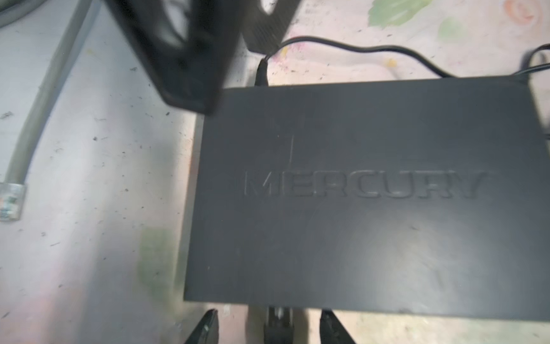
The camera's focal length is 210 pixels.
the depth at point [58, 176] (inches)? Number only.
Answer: 5.5
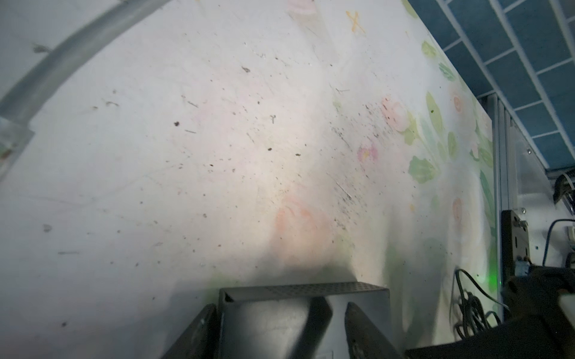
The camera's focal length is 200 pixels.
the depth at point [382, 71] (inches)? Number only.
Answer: 8.1
